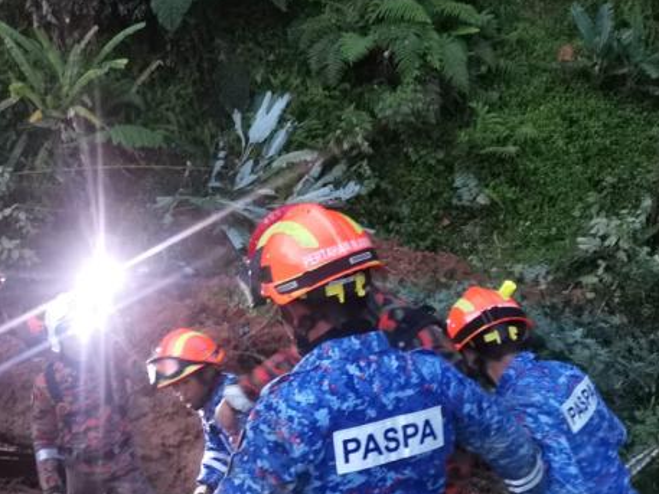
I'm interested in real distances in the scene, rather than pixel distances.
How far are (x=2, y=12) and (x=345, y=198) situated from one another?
15.1ft

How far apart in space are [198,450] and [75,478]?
4.74ft

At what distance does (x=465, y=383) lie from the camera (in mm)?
2782

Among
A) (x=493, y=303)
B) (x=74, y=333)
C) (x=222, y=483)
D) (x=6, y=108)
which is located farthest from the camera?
(x=6, y=108)

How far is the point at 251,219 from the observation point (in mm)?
8070

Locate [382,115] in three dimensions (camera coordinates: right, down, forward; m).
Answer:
(0.52, -1.31, 8.49)

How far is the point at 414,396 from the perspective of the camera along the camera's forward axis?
8.55 feet

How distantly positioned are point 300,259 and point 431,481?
0.87 m

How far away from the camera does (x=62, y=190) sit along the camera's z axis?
27.1 ft

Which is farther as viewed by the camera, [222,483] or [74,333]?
[74,333]

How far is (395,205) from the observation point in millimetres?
8593

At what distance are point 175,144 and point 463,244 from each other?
3178 mm

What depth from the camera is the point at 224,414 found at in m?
3.91

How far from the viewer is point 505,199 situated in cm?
853

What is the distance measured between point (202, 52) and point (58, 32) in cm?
159

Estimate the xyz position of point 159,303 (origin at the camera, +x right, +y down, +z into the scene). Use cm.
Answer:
(-159, 53, 757)

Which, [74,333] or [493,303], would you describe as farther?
[74,333]

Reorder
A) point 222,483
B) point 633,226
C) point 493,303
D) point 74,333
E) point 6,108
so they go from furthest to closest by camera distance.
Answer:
point 6,108, point 633,226, point 74,333, point 493,303, point 222,483

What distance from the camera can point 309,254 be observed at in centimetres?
258

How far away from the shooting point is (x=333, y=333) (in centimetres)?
262

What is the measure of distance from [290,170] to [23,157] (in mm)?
2891

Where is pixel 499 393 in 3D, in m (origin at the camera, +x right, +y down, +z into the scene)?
(0.74, 0.65, 3.65)

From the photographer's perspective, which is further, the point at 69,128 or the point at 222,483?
the point at 69,128
